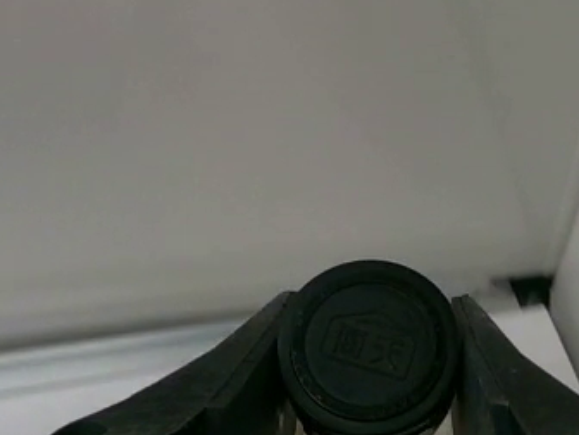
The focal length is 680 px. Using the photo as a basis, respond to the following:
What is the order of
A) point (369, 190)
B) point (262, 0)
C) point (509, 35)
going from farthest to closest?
point (369, 190) > point (509, 35) > point (262, 0)

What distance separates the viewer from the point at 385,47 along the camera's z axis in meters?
0.448

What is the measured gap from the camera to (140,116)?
475 millimetres

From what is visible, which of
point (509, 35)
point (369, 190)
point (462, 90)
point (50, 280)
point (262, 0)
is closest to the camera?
point (262, 0)

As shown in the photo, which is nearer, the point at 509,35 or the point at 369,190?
the point at 509,35

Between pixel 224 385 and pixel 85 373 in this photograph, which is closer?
pixel 224 385

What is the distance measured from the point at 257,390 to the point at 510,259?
59.4 centimetres

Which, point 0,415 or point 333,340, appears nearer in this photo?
point 333,340

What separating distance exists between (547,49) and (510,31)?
0.035m

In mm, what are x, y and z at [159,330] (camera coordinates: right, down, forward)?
(-120, 107, 665)

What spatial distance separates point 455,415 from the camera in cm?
11.5

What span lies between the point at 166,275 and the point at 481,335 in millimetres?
520

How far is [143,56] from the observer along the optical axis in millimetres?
439

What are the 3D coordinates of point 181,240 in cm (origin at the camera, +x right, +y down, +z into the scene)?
(-8.6, 1.9, 57.9)

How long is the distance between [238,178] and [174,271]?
0.411 ft

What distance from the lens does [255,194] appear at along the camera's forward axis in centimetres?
54.4

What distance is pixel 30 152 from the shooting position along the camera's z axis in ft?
1.611

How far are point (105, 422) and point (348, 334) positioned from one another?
4.3 centimetres

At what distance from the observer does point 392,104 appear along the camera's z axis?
1.597 feet

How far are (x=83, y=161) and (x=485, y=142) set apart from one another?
298 millimetres

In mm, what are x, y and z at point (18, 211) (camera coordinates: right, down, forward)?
(-196, -4, 534)

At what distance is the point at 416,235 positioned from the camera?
0.609 metres

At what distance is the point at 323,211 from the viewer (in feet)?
1.867
